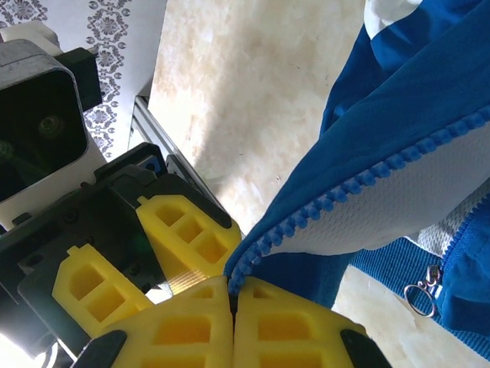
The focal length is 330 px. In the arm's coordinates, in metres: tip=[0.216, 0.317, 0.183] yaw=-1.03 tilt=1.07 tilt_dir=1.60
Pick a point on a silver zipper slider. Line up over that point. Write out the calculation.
Silver zipper slider: at (431, 283)
Where the gripper would land: (293, 278)
Error right in the image ~ -0.023 m (measured in the arm's xy plane; from this camera angle, the point appears right of the landing spot)
Error up in the image ~ -0.035 m
Image right, in the arm's axes = (cos(yaw), sin(yaw)) = (cos(-1.03), sin(-1.03)) = (0.515, -0.857)
Image up, in the arm's axes = (-sin(yaw), cos(yaw)) = (0.857, 0.515)
Move = error right * image right + error up * image up = -0.023 * (0.515, -0.857) + (-0.035) * (0.857, 0.515) = (-0.042, 0.002) m
Goal = tip + move = (0.216, 0.317) + (-0.042, 0.002) = (0.174, 0.319) m
Length of the move = sqrt((-0.042)**2 + 0.002**2) = 0.042 m
Lined up already (within 0.02 m)? 0.042 >= 0.02, so no
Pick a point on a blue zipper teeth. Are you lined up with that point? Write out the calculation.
Blue zipper teeth: at (324, 203)
Where the gripper would land: (293, 278)
Error right in the image ~ 0.022 m
Error up in the image ~ 0.027 m
Image right, in the arm's axes = (cos(yaw), sin(yaw)) = (cos(-1.03), sin(-1.03)) = (0.515, -0.857)
Image up, in the arm's axes = (-sin(yaw), cos(yaw)) = (0.857, 0.515)
Move = error right * image right + error up * image up = 0.022 * (0.515, -0.857) + 0.027 * (0.857, 0.515) = (0.034, -0.005) m
Goal = tip + move = (0.216, 0.317) + (0.034, -0.005) = (0.250, 0.312) m
Length of the move = sqrt(0.034**2 + (-0.005)**2) = 0.034 m
Lined up (within 0.02 m)? 0.034 >= 0.02, so no
